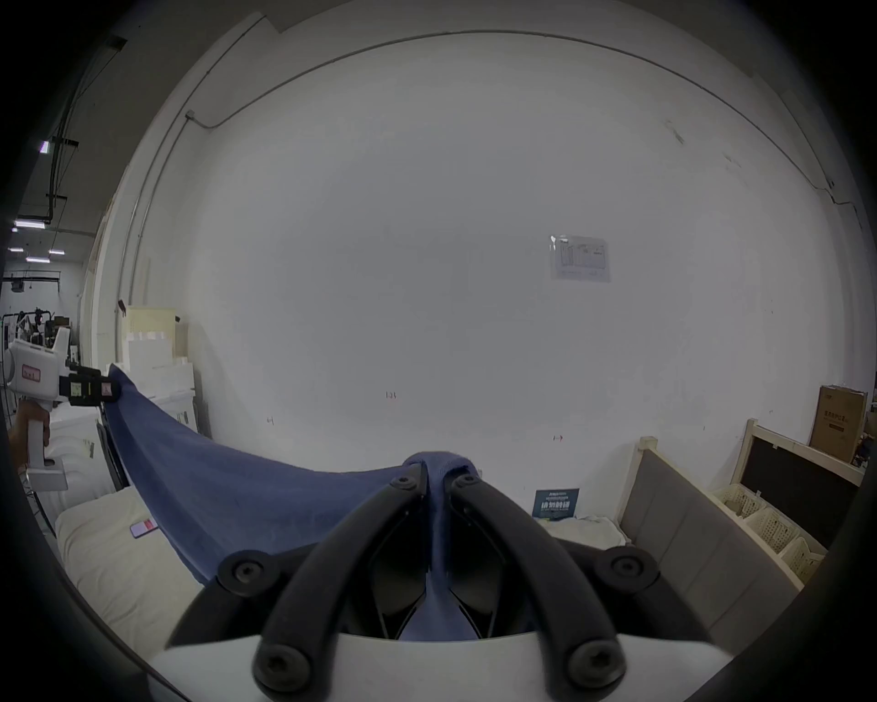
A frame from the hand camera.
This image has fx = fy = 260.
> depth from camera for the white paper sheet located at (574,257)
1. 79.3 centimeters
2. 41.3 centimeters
1
